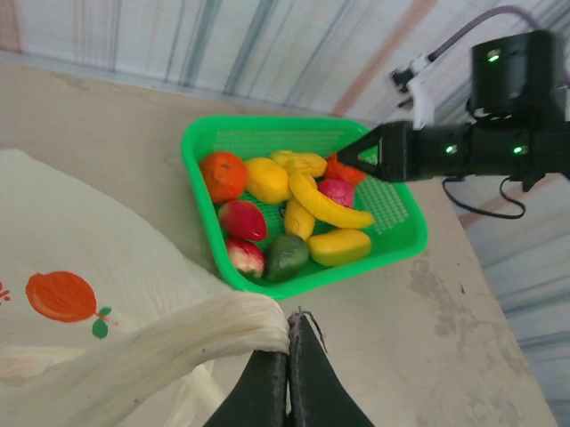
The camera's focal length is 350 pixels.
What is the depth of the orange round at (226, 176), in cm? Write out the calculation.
Actual size ≈ 6.9 cm
Opposite edges: (217, 152), (234, 198)
Size in pixels = sqrt((234 - 217)^2 + (198 - 152)^2) = 49 px
Depth = focal length * actual size / size in pixels = 350 * 6.9 / 49 = 49.3 cm
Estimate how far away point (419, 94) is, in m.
0.37
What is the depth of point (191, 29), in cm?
55.9
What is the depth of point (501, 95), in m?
0.31
